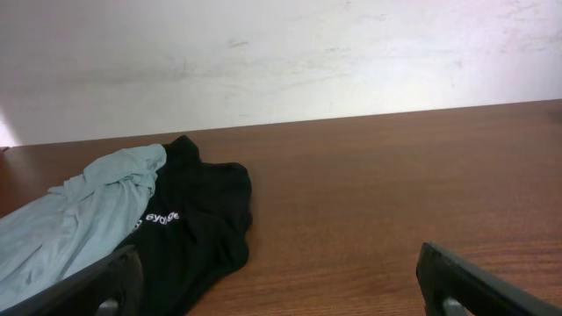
Is the camera closer to the spot at [311, 17] than to the spot at [389, 288]? (yes/no)
No.
Does the spot at [177, 250] lie beyond 0.21 meters of the camera? (yes/no)
Yes.
Need the farther of the spot at [133, 119] and the spot at [382, 228] from the camera.
It's the spot at [133, 119].
Which object has the greater depth, the spot at [327, 169] or the spot at [232, 30]?
The spot at [232, 30] is further away.
How much is the distance from the spot at [382, 228] to the spot at [389, 288] (m)?
Approximately 0.080 meters.
